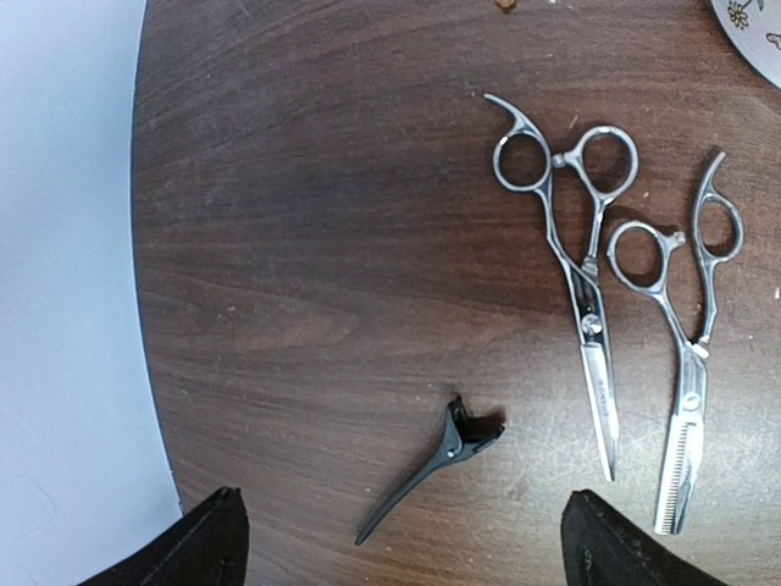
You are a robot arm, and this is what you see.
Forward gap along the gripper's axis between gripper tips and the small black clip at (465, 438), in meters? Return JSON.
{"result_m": 0.070}
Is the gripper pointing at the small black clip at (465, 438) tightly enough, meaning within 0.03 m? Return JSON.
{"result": false}
